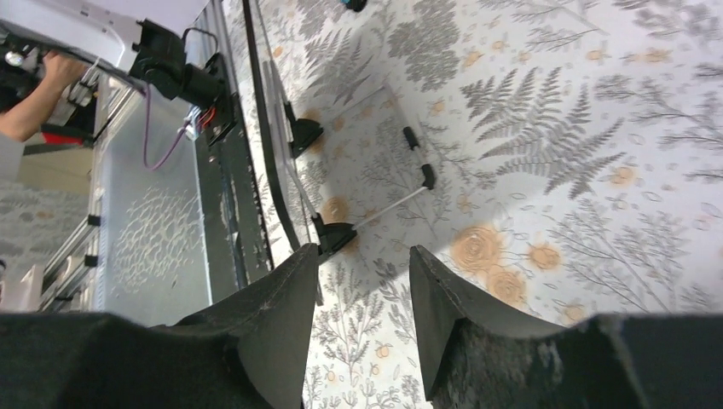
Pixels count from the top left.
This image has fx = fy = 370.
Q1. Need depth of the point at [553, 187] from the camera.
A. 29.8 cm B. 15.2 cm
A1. A. 29.8 cm

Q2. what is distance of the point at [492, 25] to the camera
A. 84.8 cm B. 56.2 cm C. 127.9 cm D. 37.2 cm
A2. D. 37.2 cm

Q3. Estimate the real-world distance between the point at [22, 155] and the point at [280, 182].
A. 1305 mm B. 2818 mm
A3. B. 2818 mm

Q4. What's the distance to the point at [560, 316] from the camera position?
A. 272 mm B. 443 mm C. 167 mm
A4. A. 272 mm

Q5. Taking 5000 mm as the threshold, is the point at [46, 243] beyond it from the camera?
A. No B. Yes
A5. A. No

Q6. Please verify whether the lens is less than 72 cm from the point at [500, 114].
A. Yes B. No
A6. A. Yes

